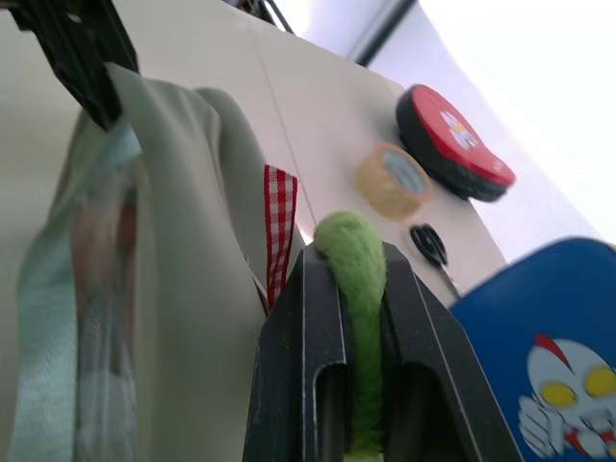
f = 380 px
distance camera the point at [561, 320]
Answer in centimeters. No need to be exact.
31 centimeters
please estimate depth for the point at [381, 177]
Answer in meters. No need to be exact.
0.48 meters
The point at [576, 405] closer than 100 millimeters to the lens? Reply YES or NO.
NO
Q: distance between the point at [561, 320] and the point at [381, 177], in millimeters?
246 millimeters
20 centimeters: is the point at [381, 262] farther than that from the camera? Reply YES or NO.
NO
